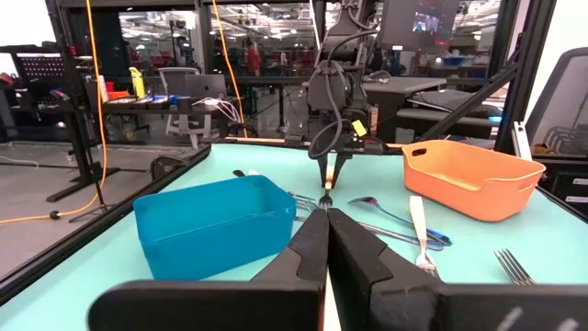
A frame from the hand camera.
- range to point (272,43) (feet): 11.6
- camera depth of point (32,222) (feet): 7.1
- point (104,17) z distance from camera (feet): 11.3
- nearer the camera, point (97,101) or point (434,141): point (434,141)
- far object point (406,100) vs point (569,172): point (406,100)
